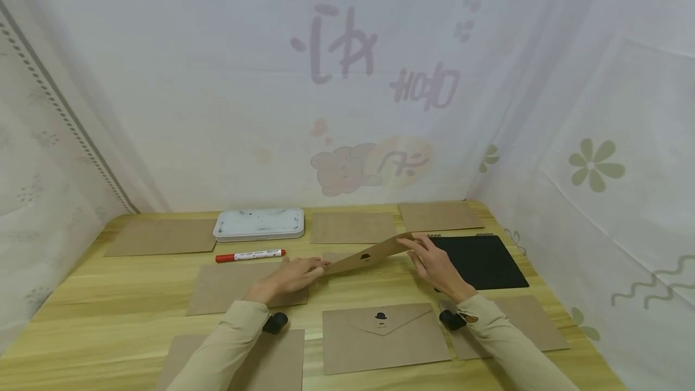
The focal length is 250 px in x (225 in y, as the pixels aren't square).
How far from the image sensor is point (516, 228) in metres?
0.654

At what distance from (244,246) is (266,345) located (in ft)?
0.750

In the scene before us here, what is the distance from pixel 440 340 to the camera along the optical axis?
46.2cm

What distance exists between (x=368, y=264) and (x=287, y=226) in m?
0.220

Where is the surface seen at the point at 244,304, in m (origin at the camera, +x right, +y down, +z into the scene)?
(-0.168, 0.184, 0.384)

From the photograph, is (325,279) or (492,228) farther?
(492,228)

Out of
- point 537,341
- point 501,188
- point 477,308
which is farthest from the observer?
point 501,188

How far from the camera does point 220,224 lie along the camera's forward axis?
596 millimetres

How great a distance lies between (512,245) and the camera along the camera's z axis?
65.6 centimetres

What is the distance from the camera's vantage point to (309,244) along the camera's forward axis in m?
0.610

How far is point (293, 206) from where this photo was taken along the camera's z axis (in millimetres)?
665

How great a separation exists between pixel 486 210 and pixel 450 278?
383 millimetres

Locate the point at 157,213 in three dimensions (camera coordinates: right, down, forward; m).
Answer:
(-0.494, 0.052, 0.632)

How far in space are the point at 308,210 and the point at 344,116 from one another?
298 millimetres

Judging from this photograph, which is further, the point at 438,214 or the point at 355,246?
the point at 438,214

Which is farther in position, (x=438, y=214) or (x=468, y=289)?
(x=438, y=214)

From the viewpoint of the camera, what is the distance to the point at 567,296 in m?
0.515

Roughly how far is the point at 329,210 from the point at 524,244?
0.505m

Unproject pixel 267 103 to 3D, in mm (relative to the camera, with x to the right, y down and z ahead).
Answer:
(-161, -188, 465)

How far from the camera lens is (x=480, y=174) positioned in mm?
707

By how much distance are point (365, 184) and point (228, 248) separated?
374 millimetres

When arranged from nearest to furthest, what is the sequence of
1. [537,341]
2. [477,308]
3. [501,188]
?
[477,308] < [537,341] < [501,188]

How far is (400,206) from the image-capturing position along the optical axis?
0.739 metres
